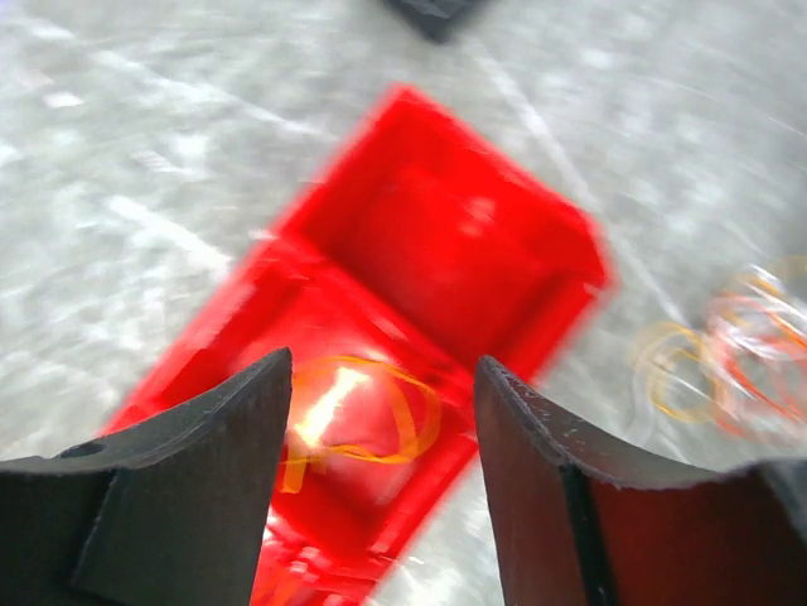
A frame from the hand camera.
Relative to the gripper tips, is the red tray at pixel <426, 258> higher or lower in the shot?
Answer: higher
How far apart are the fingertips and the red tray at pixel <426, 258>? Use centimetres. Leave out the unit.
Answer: 21.1
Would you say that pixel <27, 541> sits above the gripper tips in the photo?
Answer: no
